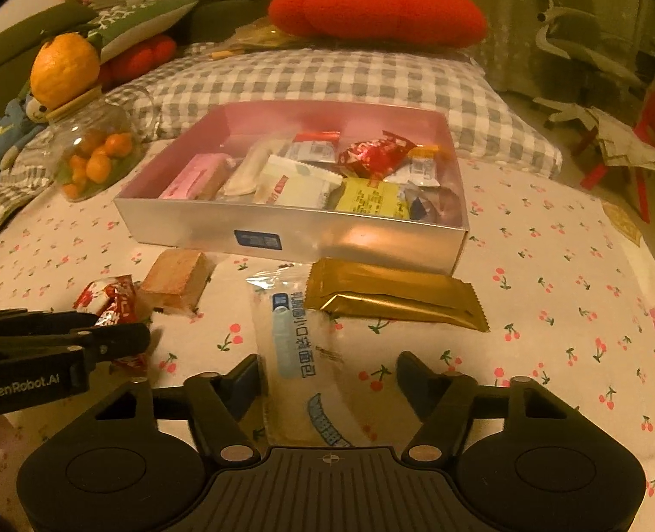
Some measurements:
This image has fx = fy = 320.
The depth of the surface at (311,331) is 6 inches.
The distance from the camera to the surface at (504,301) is 7 inches.
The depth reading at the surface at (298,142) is 12 inches.
